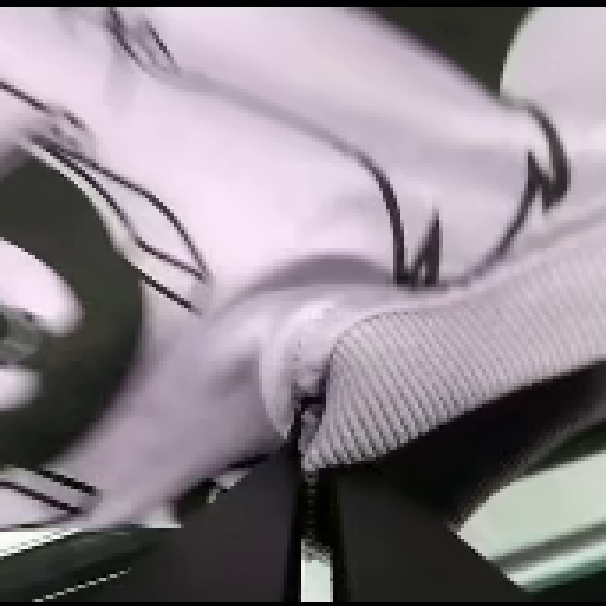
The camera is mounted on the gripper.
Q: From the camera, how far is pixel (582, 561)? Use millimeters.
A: 285 mm
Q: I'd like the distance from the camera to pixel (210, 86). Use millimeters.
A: 227 mm
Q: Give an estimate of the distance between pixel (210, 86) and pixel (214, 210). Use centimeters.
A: 3.3 cm
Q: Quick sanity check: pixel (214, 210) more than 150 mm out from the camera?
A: yep
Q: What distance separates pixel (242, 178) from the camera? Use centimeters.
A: 23.0 cm
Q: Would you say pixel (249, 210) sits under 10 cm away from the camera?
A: nope
